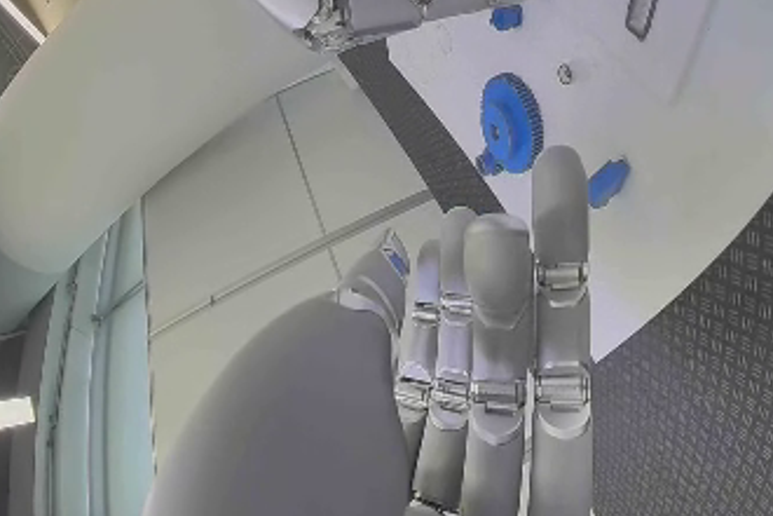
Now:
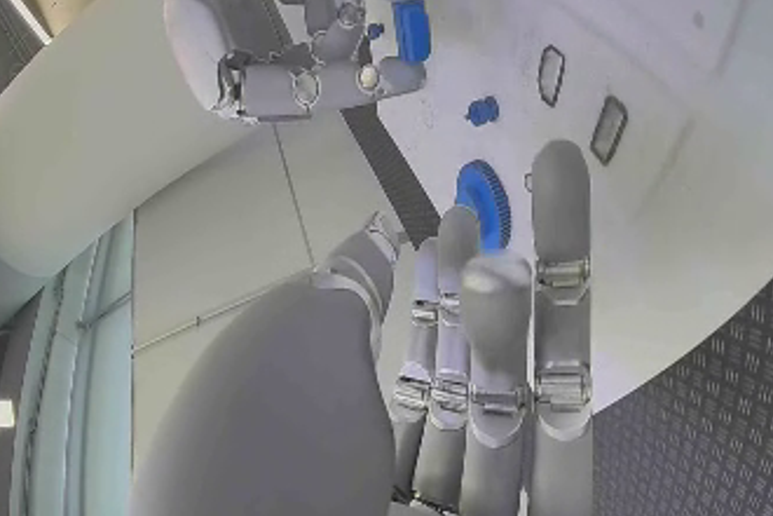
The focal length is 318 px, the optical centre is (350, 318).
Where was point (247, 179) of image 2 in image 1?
[254, 155]
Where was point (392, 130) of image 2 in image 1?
[406, 70]
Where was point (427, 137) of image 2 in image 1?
[445, 66]
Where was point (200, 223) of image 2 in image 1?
[209, 203]
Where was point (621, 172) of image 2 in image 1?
[657, 48]
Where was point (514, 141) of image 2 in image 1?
[542, 42]
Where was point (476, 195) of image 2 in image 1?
[505, 110]
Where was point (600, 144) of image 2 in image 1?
[635, 21]
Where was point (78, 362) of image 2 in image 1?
[95, 355]
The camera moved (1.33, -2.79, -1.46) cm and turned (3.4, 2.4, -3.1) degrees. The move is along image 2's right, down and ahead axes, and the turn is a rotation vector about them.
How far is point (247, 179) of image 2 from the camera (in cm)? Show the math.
In image 1: (254, 155)
Lens distortion: too large to triangulate
Depth by eye ≈ 147.2 cm
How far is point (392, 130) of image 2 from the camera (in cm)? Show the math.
In image 1: (406, 70)
Lens distortion: too large to triangulate
Depth by eye ≈ 37.7 cm
